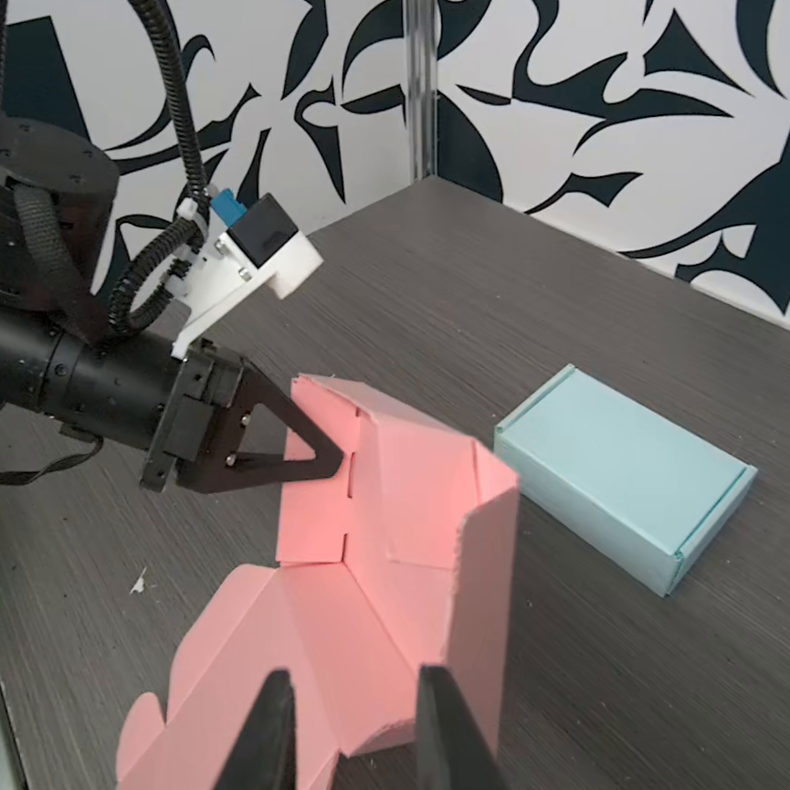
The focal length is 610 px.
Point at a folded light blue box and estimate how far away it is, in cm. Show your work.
Pixel: (623, 476)
Edges: (570, 529), (656, 414)
Size in pixels = √((656 - 570)² + (529 - 414)²) = 144 px
Actual size ≈ 11.0 cm
Depth = focal length × actual size / size in pixels = 610 × 11.0 / 144 = 46.6 cm
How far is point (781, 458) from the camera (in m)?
0.486
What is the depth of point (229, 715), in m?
0.290
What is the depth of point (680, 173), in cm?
66.9
